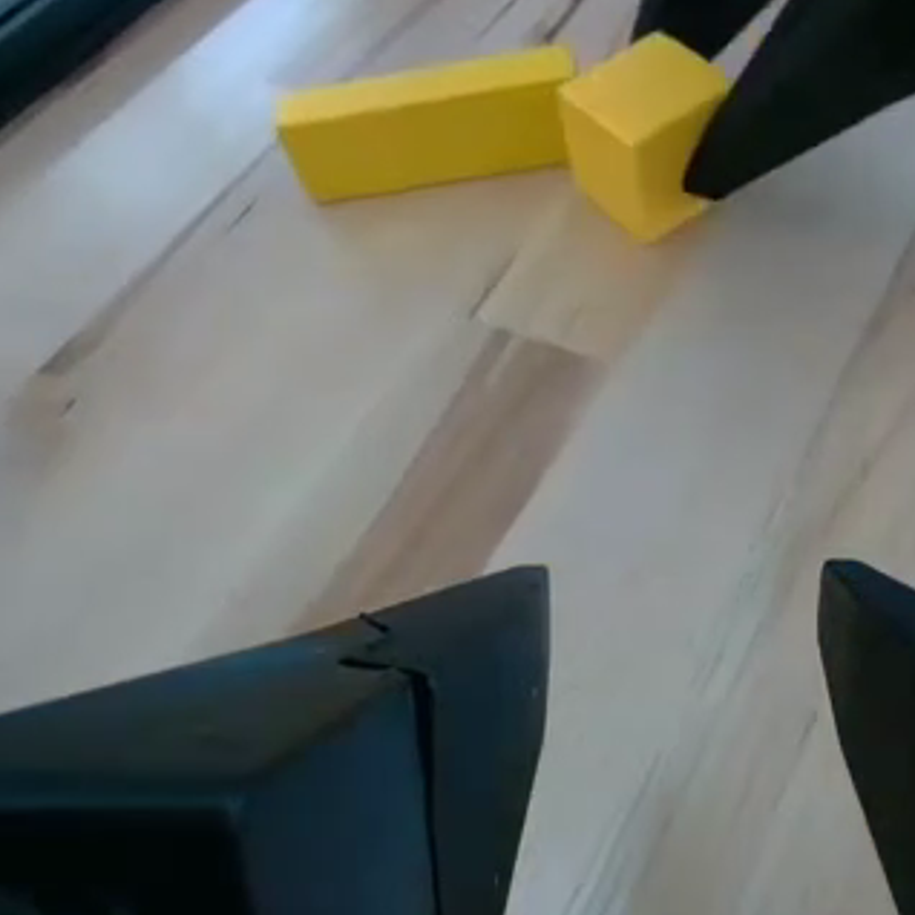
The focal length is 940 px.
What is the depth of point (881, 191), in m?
0.219
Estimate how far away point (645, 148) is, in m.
0.200
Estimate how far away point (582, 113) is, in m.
0.208
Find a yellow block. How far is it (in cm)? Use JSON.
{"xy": [450, 122], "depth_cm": 22.8}
